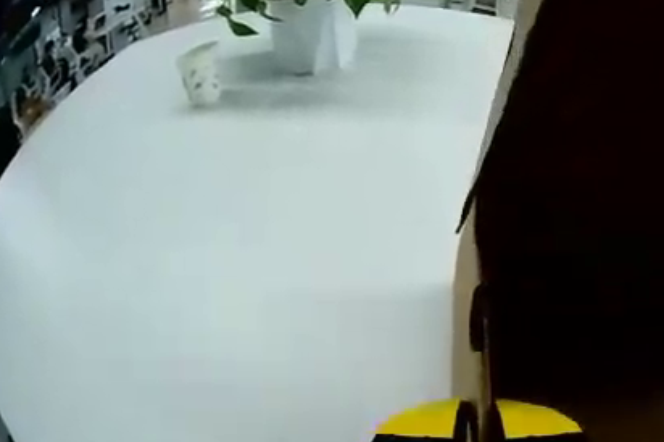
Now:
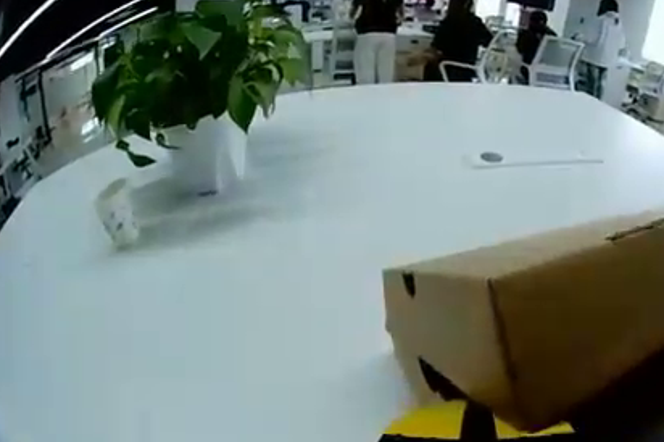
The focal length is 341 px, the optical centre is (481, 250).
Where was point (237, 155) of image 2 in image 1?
[344, 42]
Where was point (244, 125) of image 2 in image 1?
[356, 8]
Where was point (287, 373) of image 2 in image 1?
[318, 277]
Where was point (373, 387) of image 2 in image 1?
[409, 325]
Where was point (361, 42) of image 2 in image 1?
out of view
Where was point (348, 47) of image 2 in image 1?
out of view
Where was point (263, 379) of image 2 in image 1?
[289, 276]
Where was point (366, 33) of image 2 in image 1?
out of view
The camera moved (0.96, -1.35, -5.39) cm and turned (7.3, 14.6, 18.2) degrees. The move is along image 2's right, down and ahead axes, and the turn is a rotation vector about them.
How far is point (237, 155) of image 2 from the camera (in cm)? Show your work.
Same point in image 1: (344, 42)
Lens distortion: too large to triangulate
Depth by eye ≈ 42.4 cm
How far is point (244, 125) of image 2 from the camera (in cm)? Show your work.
Same point in image 1: (356, 8)
Lens distortion: too large to triangulate
Depth by eye ≈ 31.0 cm
